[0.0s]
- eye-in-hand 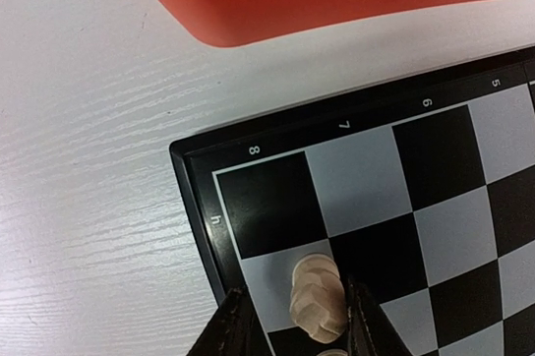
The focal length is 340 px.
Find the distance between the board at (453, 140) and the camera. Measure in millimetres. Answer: Approximately 115 mm.
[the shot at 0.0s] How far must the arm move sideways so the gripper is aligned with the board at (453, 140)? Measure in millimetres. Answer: Right 58 mm.
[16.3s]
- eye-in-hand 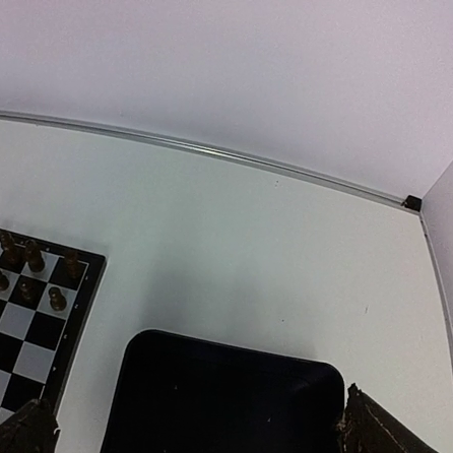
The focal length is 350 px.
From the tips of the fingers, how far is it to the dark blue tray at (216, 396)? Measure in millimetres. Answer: Approximately 220 mm.
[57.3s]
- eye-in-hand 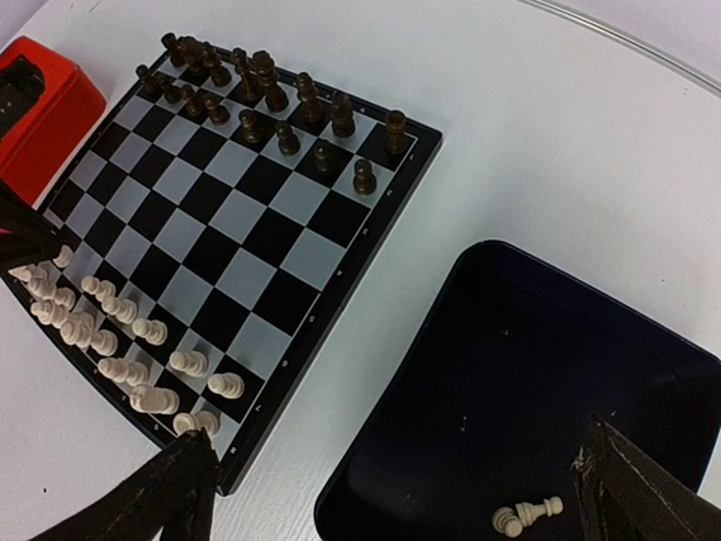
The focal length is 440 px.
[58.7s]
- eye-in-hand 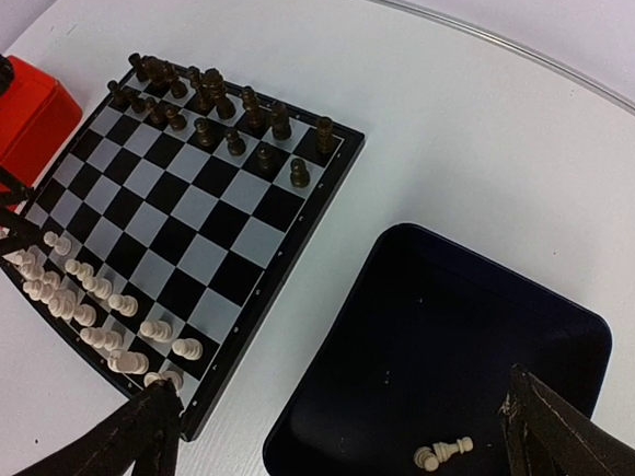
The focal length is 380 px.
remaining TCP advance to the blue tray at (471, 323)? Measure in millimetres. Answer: Approximately 140 mm.
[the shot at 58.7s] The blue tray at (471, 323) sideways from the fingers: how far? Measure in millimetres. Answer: Right 100 mm.
